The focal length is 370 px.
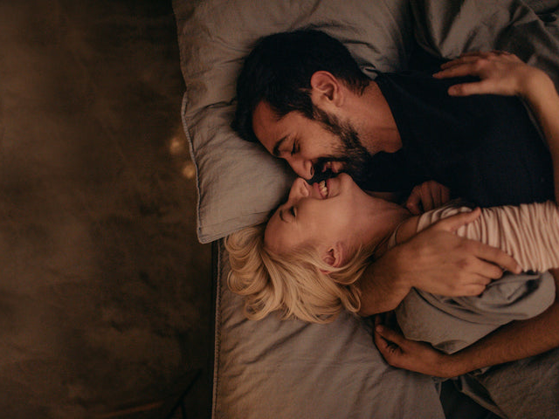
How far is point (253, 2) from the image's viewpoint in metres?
1.21

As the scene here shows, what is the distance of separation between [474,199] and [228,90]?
2.81 ft

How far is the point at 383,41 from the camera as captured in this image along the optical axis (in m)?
1.27

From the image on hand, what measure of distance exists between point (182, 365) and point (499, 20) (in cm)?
182

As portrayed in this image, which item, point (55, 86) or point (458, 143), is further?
point (55, 86)

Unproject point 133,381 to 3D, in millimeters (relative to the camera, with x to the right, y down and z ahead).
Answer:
(-661, 777, 1694)

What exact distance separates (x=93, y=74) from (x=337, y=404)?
2052 millimetres

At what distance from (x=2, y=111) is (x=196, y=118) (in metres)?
1.43

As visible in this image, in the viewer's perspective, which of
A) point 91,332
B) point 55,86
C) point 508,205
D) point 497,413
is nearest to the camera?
point 508,205

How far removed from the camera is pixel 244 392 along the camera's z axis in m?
1.09

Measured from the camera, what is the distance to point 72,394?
1.72 m

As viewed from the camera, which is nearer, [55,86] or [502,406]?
[502,406]

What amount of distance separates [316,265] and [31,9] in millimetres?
2320

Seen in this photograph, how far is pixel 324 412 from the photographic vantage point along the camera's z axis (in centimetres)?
103

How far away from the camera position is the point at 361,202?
1.17 metres

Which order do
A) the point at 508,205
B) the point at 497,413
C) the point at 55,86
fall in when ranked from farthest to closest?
the point at 55,86
the point at 497,413
the point at 508,205

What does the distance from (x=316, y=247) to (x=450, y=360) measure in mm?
503

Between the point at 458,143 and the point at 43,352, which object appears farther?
the point at 43,352

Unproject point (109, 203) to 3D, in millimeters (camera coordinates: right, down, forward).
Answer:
(-861, -29, 1905)

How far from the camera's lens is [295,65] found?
117 cm

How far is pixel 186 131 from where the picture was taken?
4.46 ft

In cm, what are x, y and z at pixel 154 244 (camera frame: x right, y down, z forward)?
(-62, 17, 185)

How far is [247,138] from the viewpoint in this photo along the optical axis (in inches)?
50.9
